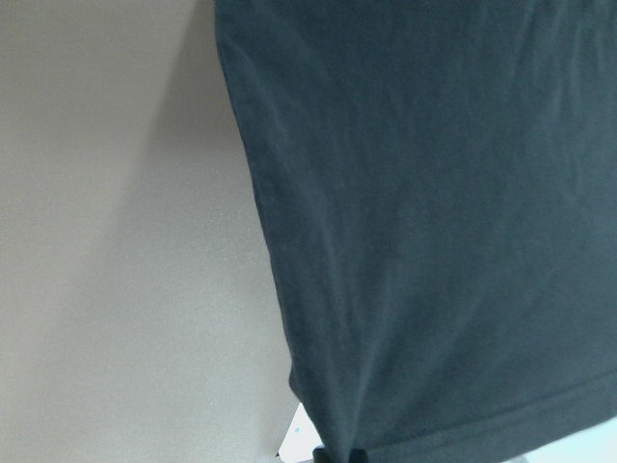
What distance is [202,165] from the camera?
0.243 meters

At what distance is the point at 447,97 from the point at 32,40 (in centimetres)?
22.3

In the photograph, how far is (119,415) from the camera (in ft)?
0.970

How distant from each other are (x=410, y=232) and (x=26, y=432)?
0.866ft

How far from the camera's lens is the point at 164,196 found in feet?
0.793

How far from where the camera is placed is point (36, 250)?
0.739 ft

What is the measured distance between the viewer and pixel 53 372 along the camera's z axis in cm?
26.0

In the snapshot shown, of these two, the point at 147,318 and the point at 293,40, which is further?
the point at 147,318

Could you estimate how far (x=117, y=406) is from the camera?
292mm

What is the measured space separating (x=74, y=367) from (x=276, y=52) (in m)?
0.213

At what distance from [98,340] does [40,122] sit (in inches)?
5.07

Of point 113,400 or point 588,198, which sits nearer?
point 113,400

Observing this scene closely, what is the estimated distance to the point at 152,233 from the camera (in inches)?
9.78

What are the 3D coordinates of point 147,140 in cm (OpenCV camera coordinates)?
(-8.1, -4.7, 22.5)

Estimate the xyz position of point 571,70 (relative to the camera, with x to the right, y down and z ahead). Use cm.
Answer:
(19.2, -11.9, 32.7)

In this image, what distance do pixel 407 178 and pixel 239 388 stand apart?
194mm

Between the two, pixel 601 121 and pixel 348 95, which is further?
pixel 601 121

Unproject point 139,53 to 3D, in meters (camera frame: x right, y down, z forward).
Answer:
(-0.078, -0.083, 0.206)

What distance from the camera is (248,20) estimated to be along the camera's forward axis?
0.717ft

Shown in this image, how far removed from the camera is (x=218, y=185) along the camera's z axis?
0.253 m

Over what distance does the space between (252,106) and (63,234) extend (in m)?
0.116

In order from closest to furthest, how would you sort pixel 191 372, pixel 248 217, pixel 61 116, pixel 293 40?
pixel 61 116 < pixel 293 40 < pixel 248 217 < pixel 191 372

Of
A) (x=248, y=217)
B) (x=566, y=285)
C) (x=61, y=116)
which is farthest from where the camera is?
(x=566, y=285)
